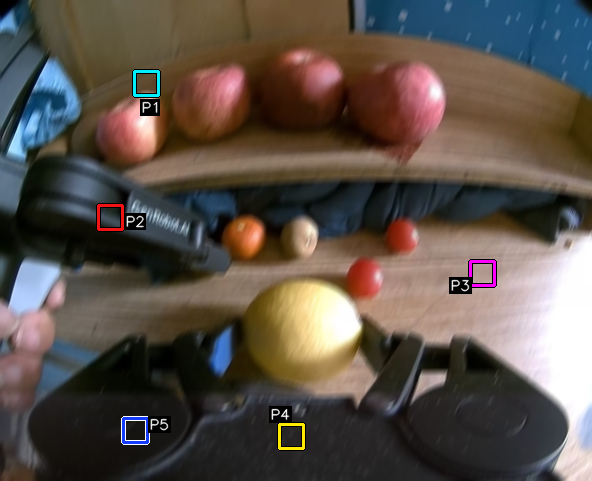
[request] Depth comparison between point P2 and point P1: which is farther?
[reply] point P1
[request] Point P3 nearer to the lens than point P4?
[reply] No
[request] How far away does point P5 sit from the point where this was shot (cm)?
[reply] 4.0
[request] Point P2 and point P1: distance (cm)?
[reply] 22.7
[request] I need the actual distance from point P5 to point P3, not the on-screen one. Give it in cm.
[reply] 22.8
